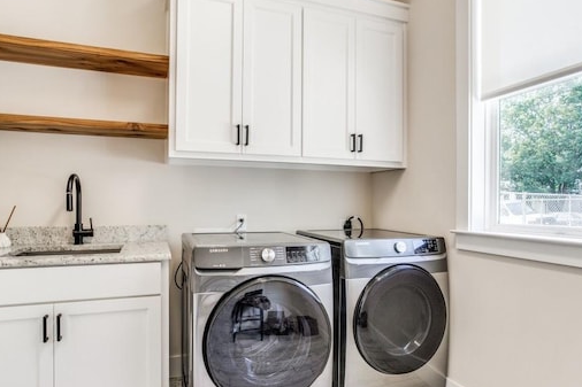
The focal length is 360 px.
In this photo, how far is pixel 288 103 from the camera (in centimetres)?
212

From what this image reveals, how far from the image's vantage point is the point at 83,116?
7.01ft

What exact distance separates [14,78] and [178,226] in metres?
1.24

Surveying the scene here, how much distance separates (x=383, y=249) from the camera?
74.8 inches

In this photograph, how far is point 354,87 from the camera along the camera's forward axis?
2280 mm

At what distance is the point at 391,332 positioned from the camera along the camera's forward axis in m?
1.90

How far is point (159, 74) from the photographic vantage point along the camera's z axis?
2.16 metres

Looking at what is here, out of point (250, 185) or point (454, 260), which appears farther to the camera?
point (250, 185)

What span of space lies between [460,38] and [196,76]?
4.76 feet

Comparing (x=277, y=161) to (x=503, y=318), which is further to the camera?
(x=277, y=161)

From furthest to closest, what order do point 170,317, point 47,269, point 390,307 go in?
point 170,317
point 390,307
point 47,269

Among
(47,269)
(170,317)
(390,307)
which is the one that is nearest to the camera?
(47,269)

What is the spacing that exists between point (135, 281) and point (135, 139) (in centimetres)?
98

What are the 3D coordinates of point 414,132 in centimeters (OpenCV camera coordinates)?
(80, -39, 237)

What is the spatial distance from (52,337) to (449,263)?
202 centimetres

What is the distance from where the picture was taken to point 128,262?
1.64 metres

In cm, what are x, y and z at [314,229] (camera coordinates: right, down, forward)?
(17, 27, 266)

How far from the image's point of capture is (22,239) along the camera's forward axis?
78.7 inches

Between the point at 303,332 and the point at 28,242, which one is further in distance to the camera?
the point at 28,242

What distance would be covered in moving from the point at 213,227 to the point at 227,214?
0.43ft

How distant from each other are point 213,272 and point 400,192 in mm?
1486

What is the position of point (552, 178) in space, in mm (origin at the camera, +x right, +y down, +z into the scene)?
(1189, -66, 1664)

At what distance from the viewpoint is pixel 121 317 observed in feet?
5.37
